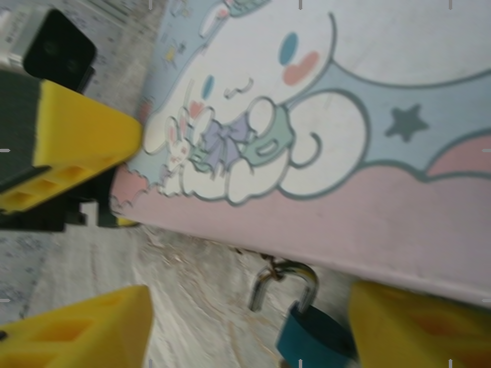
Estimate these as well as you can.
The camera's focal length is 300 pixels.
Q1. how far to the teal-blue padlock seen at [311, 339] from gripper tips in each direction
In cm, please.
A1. 2.0 to the right; 1.7 down; 0.2 back

